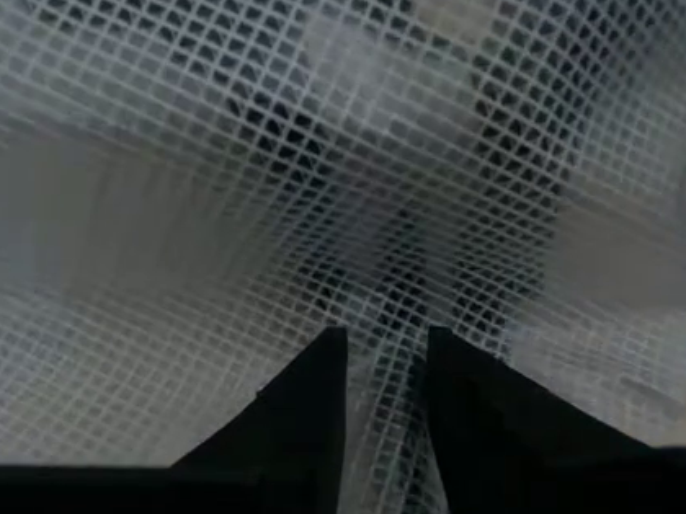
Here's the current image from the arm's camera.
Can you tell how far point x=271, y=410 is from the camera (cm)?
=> about 6.7 cm
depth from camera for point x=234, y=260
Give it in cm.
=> about 11.7 cm
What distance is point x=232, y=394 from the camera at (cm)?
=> about 11.9 cm
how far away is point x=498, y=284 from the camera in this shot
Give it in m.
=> about 0.121 m
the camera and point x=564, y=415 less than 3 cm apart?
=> nope
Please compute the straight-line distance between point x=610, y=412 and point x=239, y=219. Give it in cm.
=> about 9.5 cm
